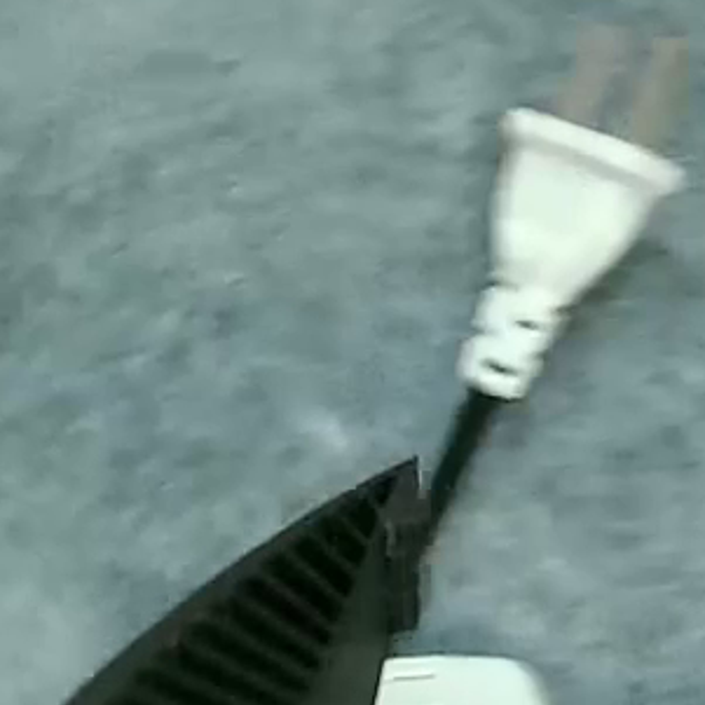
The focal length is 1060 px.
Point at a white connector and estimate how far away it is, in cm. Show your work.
Pixel: (579, 188)
Edge pixels: (494, 202), (639, 228)
Span in the image = sqrt((639 - 494)**2 + (228 - 202)**2) = 147 px
Actual span ~ 2.1 cm
Depth = focal length * actual span / span in the image = 1060 * 2.1 / 147 = 15.1 cm
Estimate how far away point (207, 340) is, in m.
0.159
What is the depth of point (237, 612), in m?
0.101
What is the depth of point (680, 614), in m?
0.154
